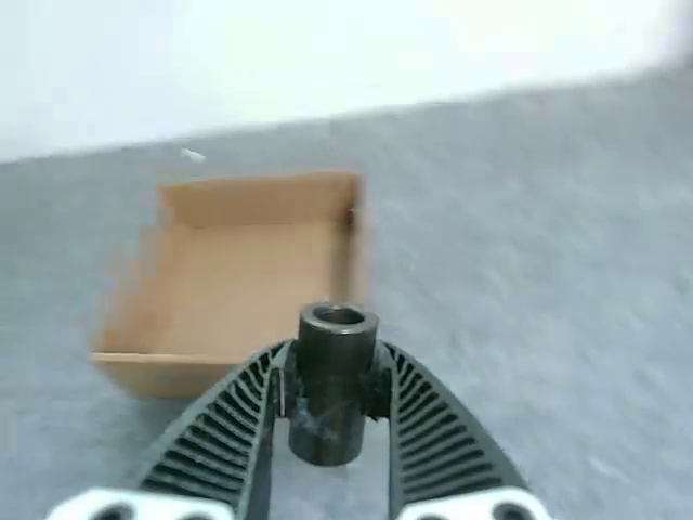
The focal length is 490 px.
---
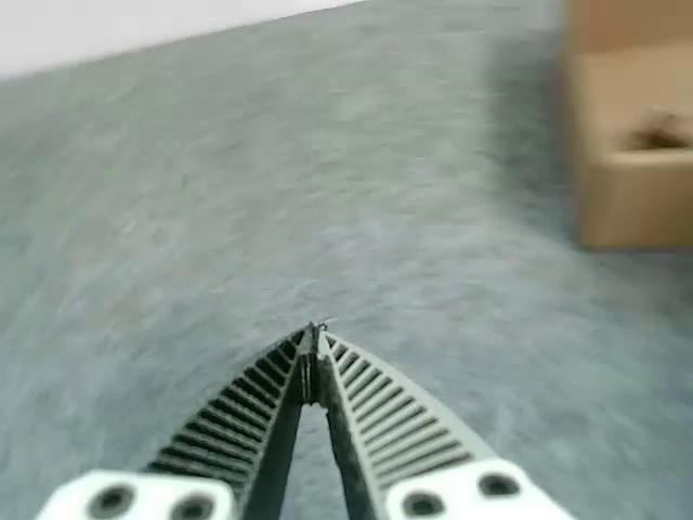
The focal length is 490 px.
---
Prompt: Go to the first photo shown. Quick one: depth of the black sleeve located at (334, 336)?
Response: about 11.0 cm

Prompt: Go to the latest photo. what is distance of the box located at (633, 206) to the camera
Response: about 18.9 cm

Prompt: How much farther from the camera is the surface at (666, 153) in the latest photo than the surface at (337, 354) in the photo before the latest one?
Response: 5.9 cm

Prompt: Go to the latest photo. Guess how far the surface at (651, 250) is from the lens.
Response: about 20.8 cm

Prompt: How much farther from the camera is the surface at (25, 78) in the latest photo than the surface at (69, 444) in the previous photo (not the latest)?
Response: 15.4 cm

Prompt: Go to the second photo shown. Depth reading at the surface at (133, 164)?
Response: about 33.5 cm

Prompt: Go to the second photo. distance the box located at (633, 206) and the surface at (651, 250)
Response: about 3.1 cm

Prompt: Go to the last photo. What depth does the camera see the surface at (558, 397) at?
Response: about 18.2 cm

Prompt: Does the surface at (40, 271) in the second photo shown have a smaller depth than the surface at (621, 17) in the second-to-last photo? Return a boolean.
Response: true

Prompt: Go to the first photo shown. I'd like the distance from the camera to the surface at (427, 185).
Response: about 39.8 cm

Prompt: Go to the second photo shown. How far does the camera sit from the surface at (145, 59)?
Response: about 42.4 cm

